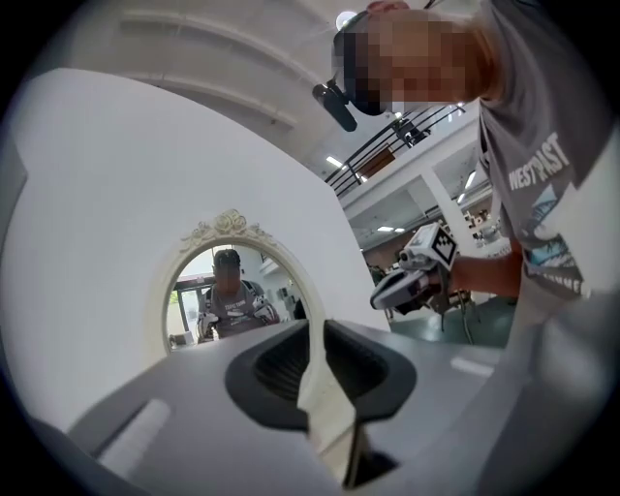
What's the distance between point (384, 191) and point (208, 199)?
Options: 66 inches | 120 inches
120 inches
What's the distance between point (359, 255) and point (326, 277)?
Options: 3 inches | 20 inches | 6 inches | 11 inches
20 inches
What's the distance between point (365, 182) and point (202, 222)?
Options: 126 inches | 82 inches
126 inches
